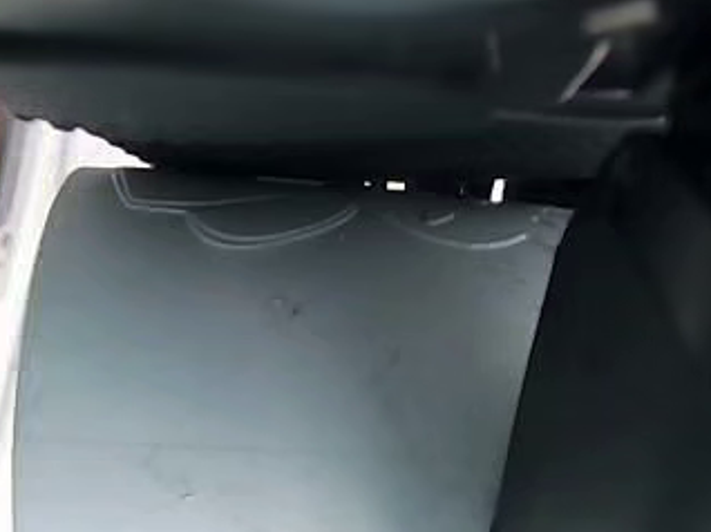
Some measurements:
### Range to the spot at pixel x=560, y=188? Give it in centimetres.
9cm

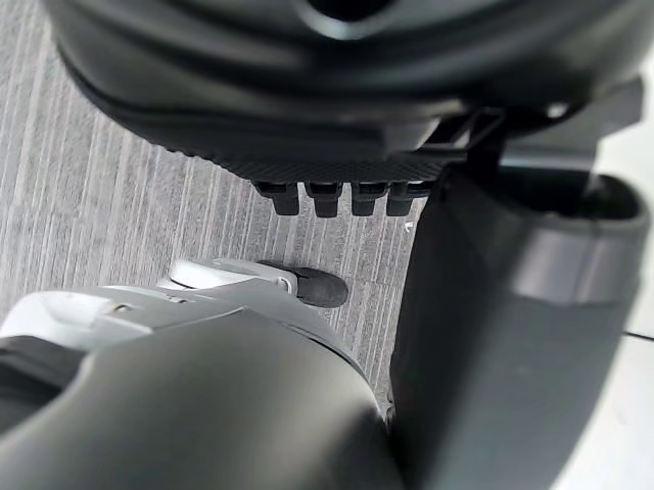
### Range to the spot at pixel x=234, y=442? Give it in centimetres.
6cm

